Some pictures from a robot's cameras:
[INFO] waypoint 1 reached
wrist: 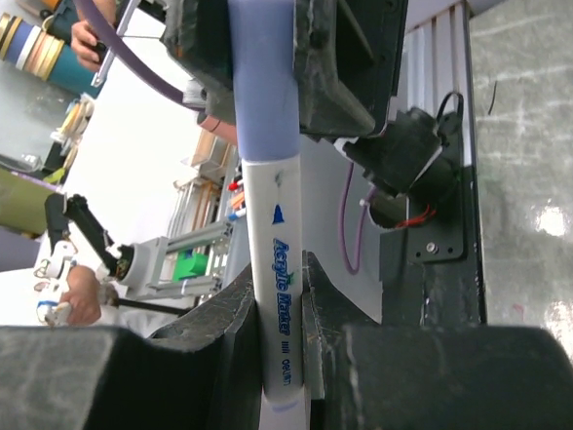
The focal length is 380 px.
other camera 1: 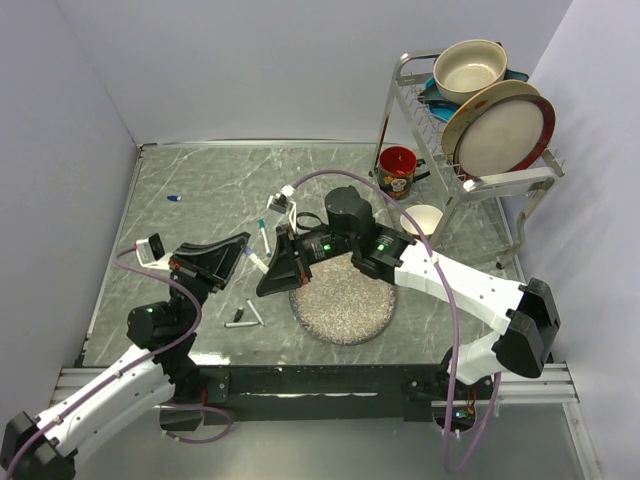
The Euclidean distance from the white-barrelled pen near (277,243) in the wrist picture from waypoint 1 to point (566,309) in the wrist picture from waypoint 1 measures 14.1 inches.
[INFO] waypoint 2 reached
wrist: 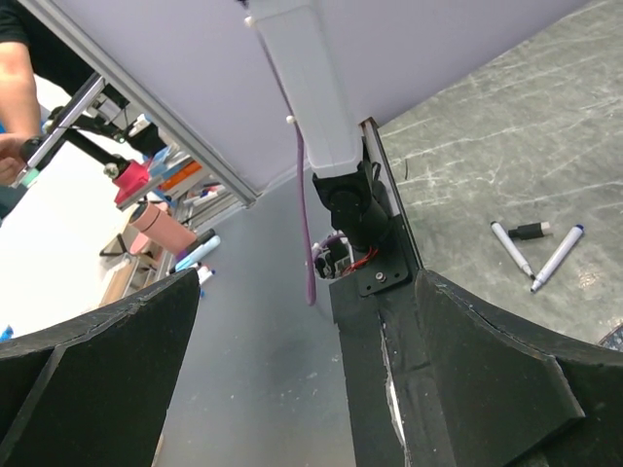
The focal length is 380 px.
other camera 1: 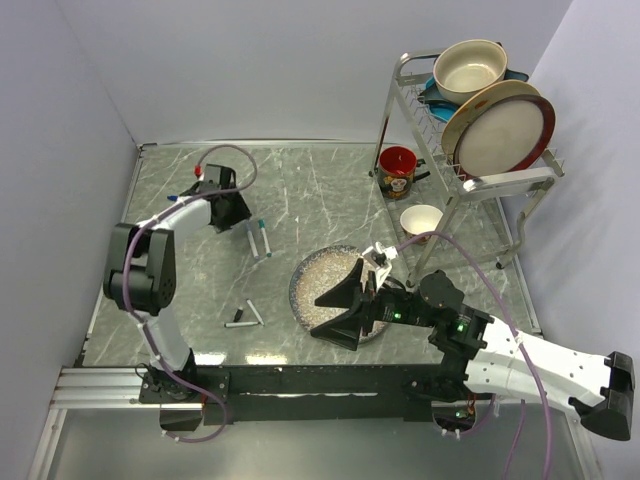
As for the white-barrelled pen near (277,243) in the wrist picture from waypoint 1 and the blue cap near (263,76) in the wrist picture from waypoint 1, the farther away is the white-barrelled pen.
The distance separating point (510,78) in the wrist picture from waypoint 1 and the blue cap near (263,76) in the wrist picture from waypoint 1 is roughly 19.4 inches.
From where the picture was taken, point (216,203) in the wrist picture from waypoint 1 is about 91.3 inches away.
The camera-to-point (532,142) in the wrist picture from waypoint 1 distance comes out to 16.1 inches.
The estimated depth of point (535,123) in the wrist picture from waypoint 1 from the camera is 16.2 inches.
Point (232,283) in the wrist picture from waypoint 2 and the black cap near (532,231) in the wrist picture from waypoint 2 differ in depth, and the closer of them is the black cap near (532,231) in the wrist picture from waypoint 2.
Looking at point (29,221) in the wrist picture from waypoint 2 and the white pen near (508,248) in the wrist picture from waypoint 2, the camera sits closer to the white pen near (508,248) in the wrist picture from waypoint 2.
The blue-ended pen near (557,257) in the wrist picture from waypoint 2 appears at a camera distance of 14.8 inches.
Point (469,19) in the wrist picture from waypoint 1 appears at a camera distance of 21.6 inches.
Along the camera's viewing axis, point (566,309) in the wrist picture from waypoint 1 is 13.1 inches out.
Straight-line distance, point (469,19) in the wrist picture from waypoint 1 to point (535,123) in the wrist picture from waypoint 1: 9.1 inches.
